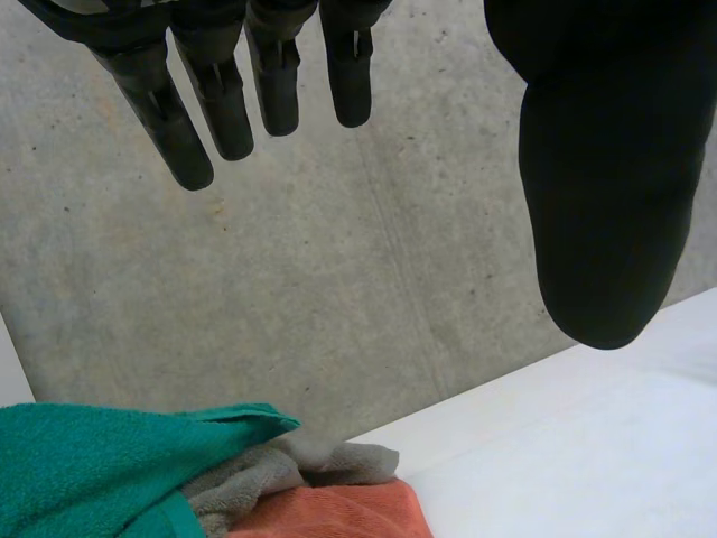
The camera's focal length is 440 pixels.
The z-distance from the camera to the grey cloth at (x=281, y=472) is 37cm.
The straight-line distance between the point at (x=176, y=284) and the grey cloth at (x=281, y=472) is 37cm.
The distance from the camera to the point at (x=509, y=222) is 74cm.
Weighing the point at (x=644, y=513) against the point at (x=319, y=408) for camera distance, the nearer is the point at (x=644, y=513).
